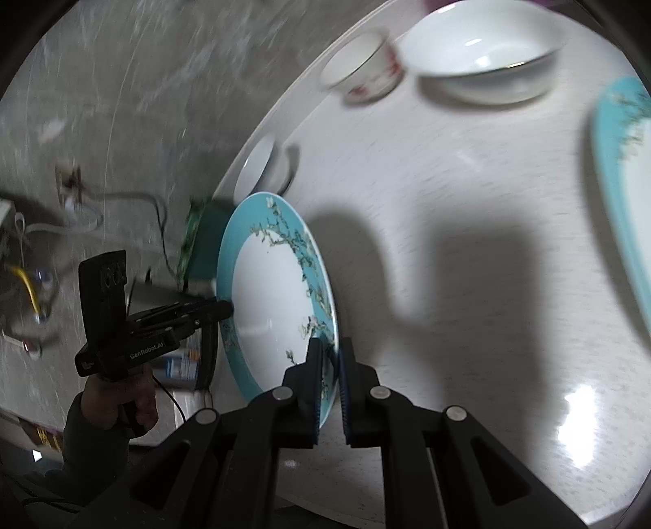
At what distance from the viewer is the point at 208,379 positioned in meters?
0.438

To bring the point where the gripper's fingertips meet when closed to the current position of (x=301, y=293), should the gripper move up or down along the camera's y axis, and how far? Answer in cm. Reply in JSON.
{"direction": "up", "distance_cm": 2.9}

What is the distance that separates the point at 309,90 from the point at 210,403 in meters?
0.622

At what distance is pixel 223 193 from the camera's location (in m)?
0.507

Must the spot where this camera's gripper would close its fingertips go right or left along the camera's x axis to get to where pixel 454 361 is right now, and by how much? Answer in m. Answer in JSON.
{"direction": "right", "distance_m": 0.077}

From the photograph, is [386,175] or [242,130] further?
[242,130]

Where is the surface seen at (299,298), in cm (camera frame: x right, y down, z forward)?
(-1.8, 1.1, 16.7)

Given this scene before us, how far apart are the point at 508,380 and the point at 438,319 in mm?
61

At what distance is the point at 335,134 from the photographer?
0.285 metres

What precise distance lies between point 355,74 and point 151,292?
49.9 centimetres

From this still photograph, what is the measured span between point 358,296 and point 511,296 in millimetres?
120

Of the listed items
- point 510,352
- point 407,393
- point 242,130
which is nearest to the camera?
point 510,352

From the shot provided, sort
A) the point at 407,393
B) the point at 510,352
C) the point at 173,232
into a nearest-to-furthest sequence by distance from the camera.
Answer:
the point at 510,352 → the point at 407,393 → the point at 173,232

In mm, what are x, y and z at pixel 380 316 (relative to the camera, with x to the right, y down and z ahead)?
(40, 26, 184)

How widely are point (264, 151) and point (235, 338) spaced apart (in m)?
0.291

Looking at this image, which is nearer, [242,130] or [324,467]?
[324,467]

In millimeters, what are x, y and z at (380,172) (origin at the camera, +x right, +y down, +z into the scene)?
(50, -102, 213)

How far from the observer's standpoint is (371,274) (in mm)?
199

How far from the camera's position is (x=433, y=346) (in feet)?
0.479

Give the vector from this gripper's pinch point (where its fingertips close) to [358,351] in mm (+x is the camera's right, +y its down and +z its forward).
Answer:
(24, 19, 63)

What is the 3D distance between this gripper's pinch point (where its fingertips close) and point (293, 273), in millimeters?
64

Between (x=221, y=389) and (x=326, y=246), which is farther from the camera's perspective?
(x=221, y=389)

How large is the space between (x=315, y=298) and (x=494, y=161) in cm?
15.7

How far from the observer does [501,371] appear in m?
0.108

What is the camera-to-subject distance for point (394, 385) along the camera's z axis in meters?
0.161

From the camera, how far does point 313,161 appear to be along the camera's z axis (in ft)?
1.024

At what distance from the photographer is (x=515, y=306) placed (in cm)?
11.1
